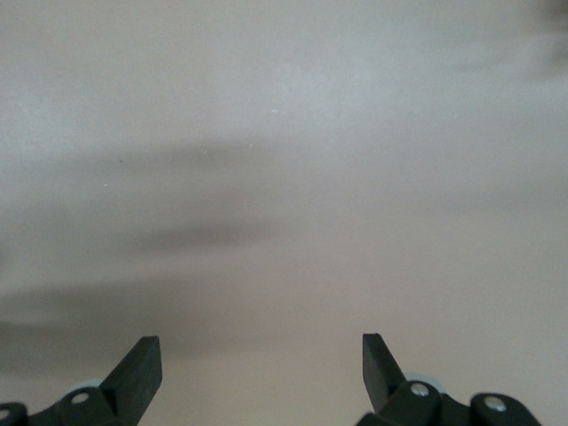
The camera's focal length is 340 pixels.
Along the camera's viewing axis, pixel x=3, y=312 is 19.6 in out.
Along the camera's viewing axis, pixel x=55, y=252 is 18.7 in out.
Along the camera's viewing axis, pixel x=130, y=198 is 18.0 in out.
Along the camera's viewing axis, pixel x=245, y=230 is 18.7 in out.
